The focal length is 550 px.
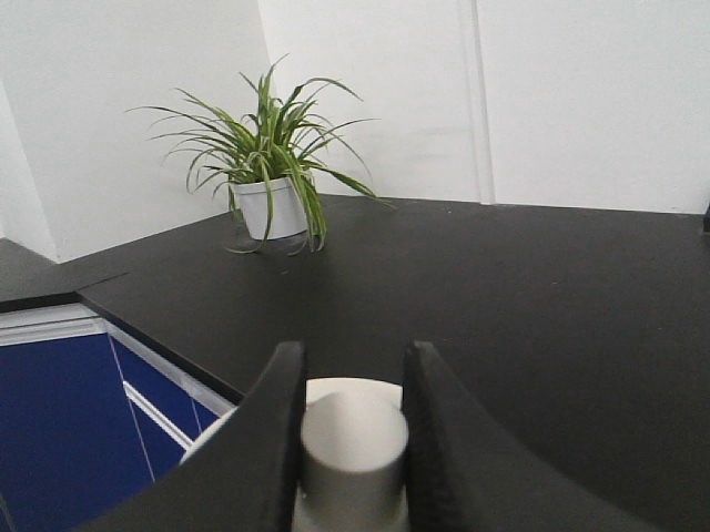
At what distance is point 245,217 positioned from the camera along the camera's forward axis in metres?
1.220

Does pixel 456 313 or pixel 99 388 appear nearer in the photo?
pixel 456 313

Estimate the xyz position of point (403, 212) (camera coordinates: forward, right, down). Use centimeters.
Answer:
(123.7, 11.2, -8.8)

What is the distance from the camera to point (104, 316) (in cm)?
95.6

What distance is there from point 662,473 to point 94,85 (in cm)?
137.3

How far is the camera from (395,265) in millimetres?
901

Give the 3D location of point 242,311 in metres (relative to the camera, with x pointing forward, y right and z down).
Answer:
(0.817, -0.167, 0.092)

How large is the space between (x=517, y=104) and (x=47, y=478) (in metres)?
1.309

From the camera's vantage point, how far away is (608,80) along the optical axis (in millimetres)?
932

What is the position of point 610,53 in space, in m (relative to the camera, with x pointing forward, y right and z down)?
(0.915, 0.428, -0.330)

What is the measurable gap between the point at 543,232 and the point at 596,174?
17.7cm

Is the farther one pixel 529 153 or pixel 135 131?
pixel 135 131

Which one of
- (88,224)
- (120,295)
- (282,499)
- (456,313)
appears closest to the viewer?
(282,499)

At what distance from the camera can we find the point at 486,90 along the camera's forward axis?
1119 millimetres

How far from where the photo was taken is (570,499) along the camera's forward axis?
7.0 cm

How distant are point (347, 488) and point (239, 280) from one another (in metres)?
0.889

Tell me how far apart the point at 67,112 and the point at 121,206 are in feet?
0.829

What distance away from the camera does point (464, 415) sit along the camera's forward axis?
8.9cm

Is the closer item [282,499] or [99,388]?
[282,499]

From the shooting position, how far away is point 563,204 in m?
1.072

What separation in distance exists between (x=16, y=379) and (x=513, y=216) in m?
1.090

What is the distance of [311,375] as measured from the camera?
23.84 inches

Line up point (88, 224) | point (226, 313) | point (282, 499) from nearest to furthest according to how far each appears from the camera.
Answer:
point (282, 499), point (226, 313), point (88, 224)
